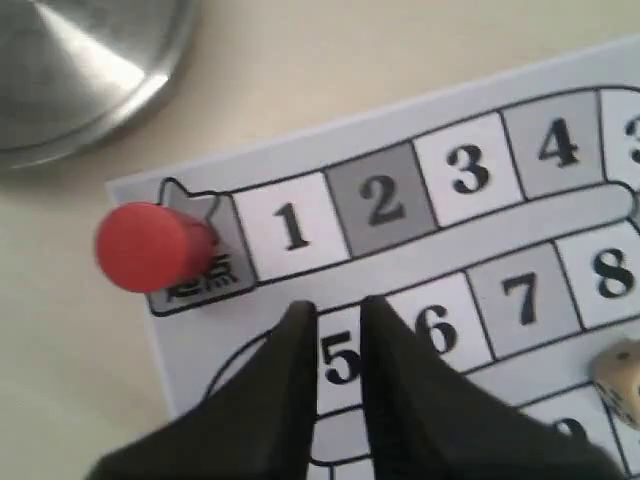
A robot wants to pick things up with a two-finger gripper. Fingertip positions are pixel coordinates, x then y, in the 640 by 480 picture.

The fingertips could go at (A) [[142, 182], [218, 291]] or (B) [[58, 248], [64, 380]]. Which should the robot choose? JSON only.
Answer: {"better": "A", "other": "misses"}

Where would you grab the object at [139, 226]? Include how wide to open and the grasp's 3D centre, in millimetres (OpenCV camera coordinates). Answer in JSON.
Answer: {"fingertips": [[164, 311], [166, 182]], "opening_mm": 56, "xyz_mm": [-66, 11, 213]}

